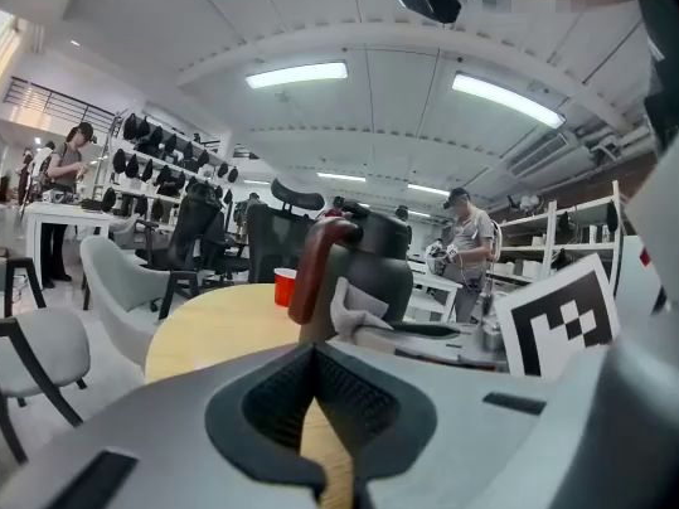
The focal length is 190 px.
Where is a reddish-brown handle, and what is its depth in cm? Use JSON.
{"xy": [335, 228], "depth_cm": 18.4}
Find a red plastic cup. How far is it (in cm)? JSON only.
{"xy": [285, 277], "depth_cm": 42.1}
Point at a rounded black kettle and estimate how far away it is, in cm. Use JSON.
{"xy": [360, 246], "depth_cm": 21.6}
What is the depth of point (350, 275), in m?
0.208
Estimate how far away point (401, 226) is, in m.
0.219
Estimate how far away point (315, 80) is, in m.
2.000
